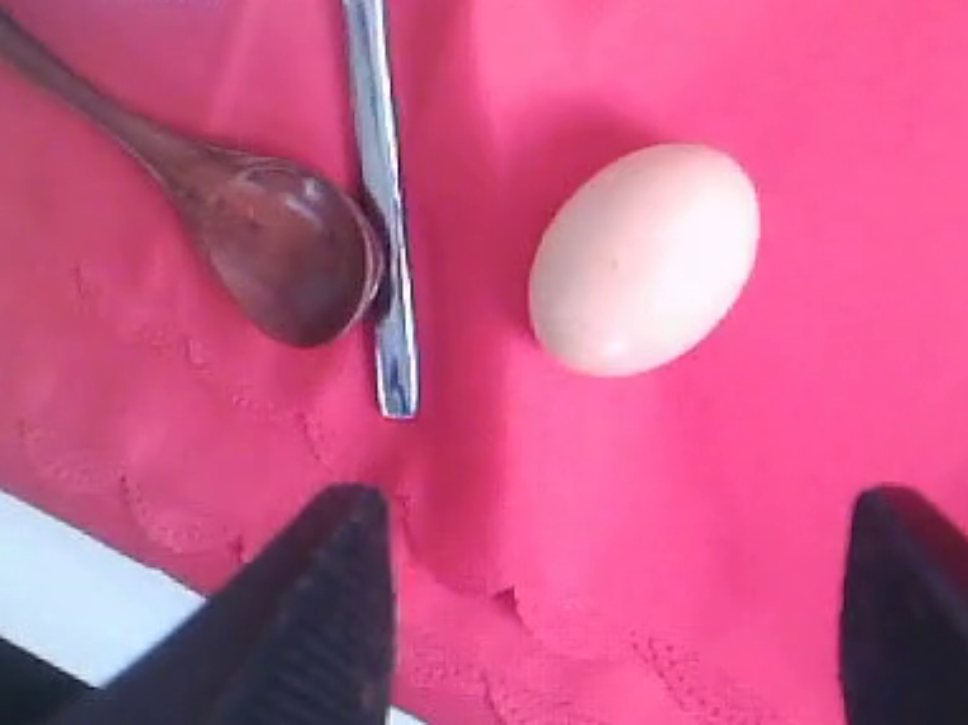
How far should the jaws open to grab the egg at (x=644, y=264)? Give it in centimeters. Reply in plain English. The span of the egg at (x=644, y=264) from edge to edge is 5.7 centimetres.
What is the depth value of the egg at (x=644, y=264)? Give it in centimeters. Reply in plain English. The z-distance from the camera to the egg at (x=644, y=264) is 25.5 centimetres.
